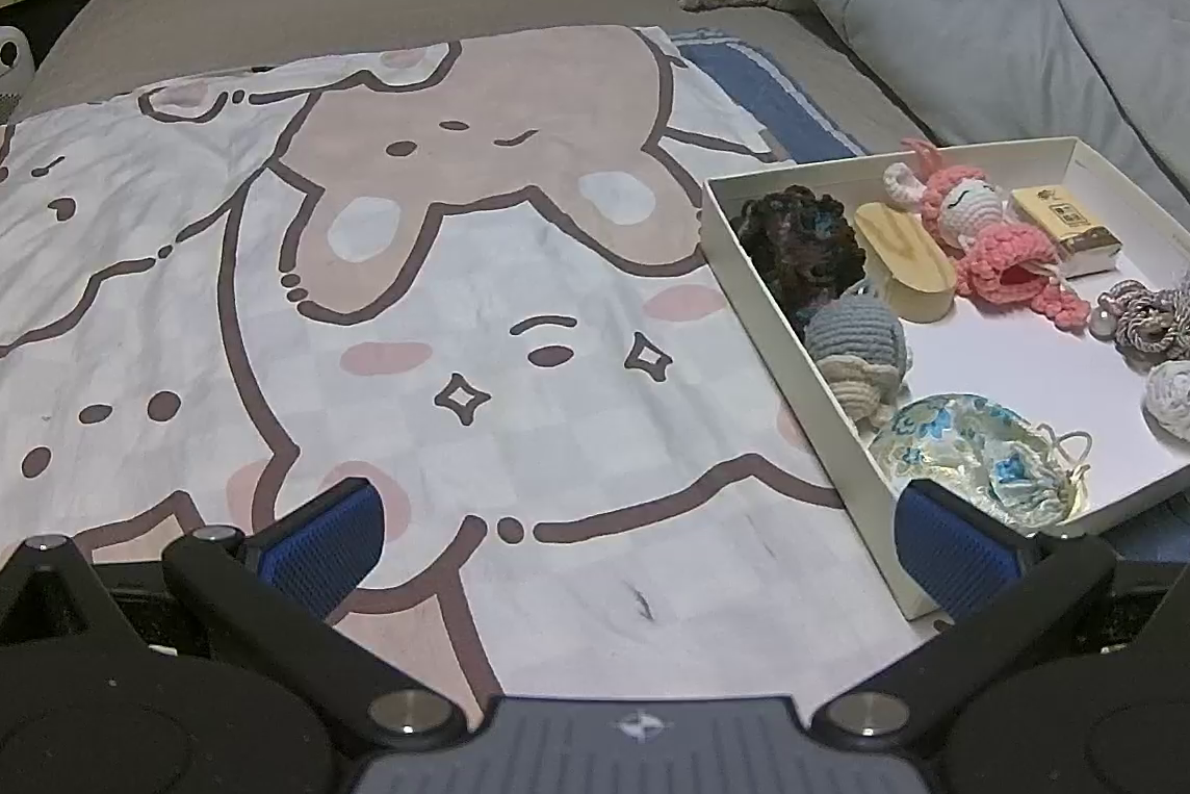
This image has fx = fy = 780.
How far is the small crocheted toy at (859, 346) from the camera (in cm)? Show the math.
True size ≈ 5.9 cm
Opposite edges: (832, 301), (894, 403)
Apparent size = sqrt((894 - 832)^2 + (403 - 301)^2) = 119 px
Depth = focal length * true size / apparent size = 780 * 5.9 / 119 = 38.7 cm
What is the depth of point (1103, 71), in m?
0.53
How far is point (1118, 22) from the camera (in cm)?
53.5
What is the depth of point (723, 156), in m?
0.54
